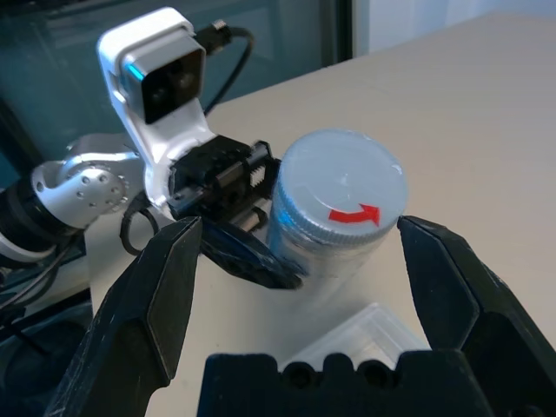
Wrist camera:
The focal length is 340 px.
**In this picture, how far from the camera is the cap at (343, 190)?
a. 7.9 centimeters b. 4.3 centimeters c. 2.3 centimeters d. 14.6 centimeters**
d.

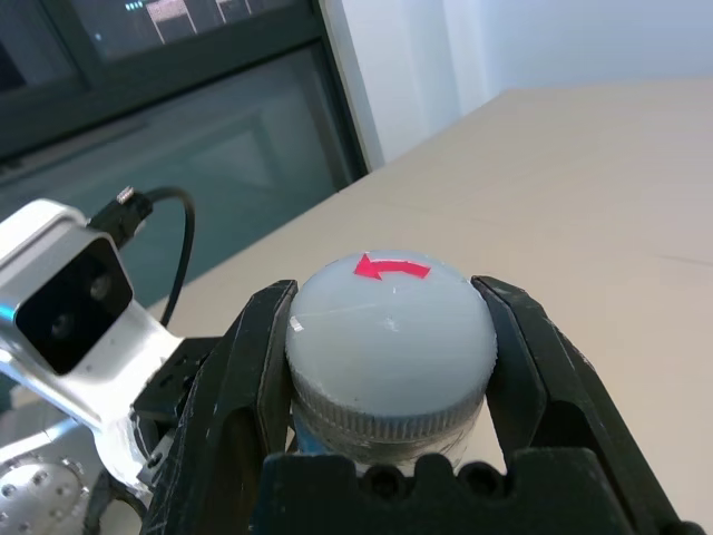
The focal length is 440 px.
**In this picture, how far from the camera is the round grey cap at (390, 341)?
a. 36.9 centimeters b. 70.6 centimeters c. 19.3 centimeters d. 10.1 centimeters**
d.

